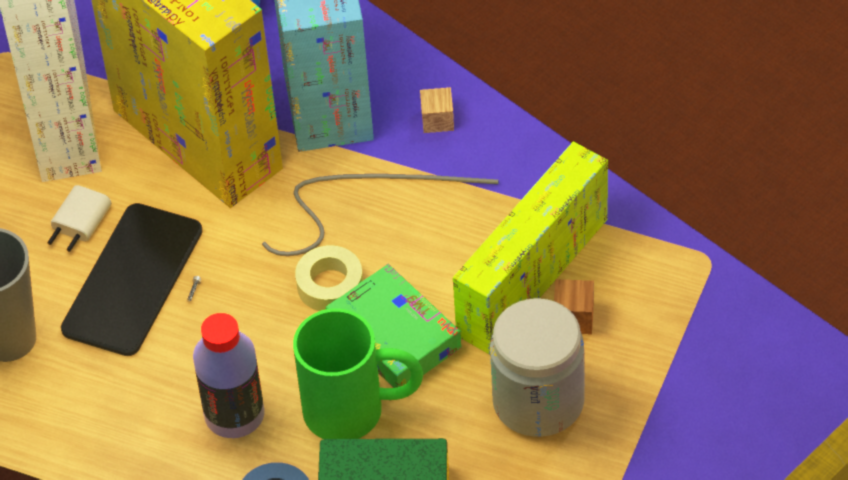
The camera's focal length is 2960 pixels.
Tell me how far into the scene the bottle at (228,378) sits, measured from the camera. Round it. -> About 2.4 m.
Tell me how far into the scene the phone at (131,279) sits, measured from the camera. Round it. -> Roughly 2.5 m from the viewpoint.
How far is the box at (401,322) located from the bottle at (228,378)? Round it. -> Looks like 0.2 m.
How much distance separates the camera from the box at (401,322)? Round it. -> That's 2.5 m.
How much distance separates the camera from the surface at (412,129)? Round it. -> The depth is 2.6 m.
